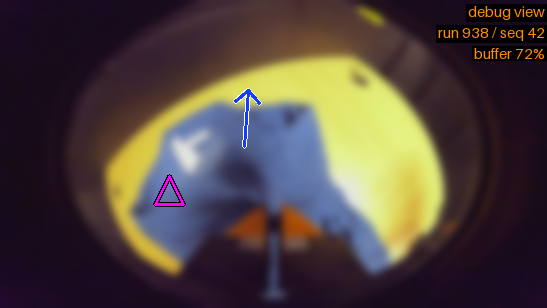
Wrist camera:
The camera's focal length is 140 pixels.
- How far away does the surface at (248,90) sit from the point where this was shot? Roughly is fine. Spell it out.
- twenty-seven centimetres
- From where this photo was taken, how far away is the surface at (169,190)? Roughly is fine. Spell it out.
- twenty centimetres
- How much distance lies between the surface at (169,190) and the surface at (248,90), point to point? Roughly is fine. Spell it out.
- twenty-nine centimetres
